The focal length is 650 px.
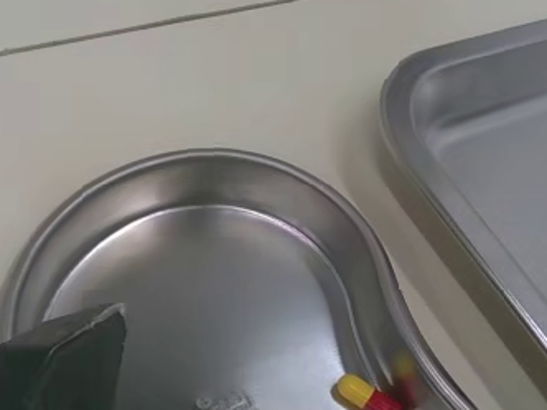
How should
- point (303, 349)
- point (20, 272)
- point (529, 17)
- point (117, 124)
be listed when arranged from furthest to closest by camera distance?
point (529, 17), point (117, 124), point (303, 349), point (20, 272)

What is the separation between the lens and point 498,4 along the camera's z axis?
0.327m

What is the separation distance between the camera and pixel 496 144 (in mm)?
263

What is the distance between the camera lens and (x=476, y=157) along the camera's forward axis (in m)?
0.255

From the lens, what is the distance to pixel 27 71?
0.246 meters

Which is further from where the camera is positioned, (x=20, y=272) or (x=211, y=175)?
(x=211, y=175)

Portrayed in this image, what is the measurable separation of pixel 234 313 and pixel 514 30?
172 mm

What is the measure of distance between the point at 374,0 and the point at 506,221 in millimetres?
130

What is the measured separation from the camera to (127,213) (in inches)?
7.80

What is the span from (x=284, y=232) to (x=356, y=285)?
30 mm

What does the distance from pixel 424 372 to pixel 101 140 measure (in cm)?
13.4

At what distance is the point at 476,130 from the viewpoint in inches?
10.42

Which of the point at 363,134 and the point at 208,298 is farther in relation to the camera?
the point at 363,134

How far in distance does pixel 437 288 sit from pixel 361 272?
0.111 ft

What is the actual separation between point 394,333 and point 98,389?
4.17 inches

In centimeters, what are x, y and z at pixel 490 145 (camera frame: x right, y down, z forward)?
(8.7, -2.3, 26.1)

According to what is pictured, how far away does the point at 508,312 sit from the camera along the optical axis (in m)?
0.201

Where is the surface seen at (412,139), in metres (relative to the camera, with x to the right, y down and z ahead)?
(0.047, -0.022, 0.219)

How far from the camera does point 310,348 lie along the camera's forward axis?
0.190 metres

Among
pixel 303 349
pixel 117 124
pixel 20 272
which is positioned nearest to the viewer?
pixel 20 272

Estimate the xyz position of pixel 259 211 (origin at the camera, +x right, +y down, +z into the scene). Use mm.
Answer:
(-4, 3, 211)

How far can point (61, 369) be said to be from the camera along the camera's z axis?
0.075 metres

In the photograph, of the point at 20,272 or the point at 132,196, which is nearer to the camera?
the point at 20,272
